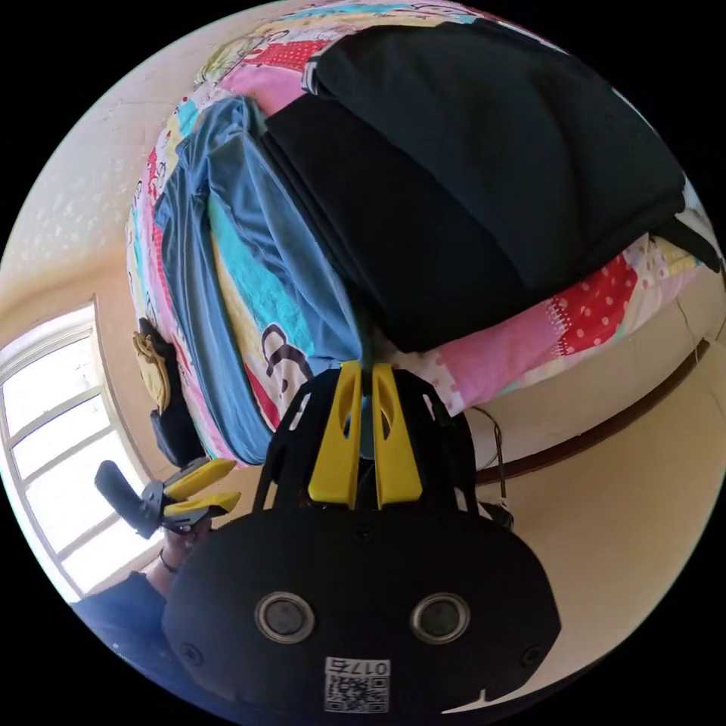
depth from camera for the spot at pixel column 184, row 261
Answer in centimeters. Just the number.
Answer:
32.9
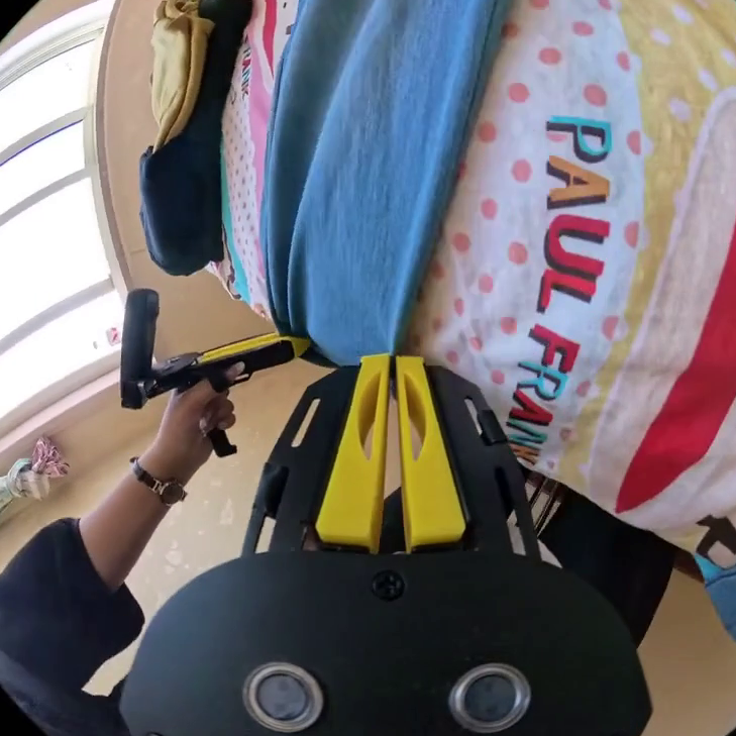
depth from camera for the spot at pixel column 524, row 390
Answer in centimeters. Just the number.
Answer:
12.4
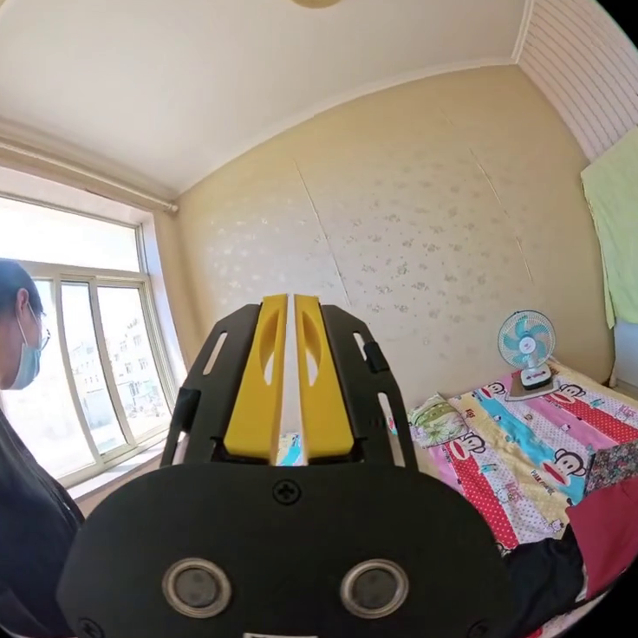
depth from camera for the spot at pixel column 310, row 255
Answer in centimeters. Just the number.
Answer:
192.0
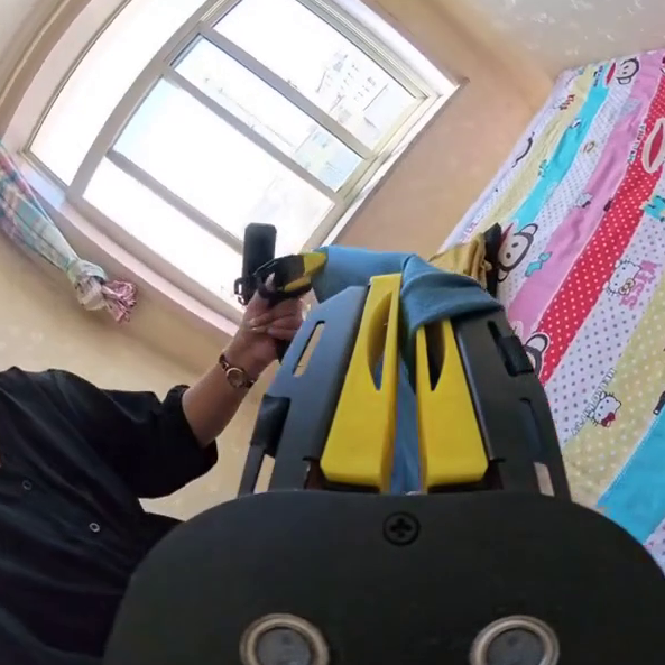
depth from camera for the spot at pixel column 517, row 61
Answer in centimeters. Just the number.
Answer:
109.1
